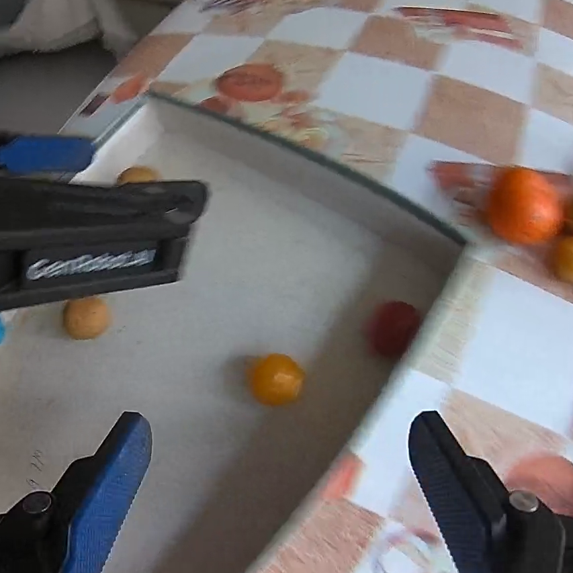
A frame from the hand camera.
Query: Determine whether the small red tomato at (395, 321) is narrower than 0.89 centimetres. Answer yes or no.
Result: no
